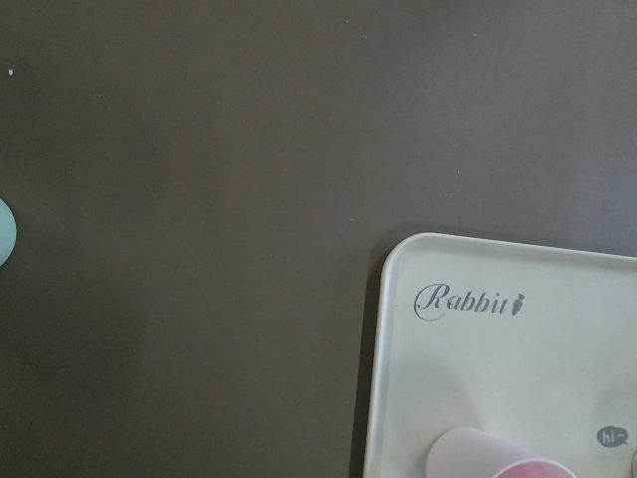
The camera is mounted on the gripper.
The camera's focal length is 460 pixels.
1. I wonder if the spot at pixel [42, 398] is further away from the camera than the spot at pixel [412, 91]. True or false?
false
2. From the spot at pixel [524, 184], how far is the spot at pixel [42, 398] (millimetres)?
368
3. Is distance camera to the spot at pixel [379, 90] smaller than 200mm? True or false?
false
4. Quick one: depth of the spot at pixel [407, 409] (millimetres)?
331
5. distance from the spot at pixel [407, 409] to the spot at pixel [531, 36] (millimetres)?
304
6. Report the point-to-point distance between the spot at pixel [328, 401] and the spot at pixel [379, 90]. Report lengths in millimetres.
227
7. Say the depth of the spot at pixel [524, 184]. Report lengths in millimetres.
358
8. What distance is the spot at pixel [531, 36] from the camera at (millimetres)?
366
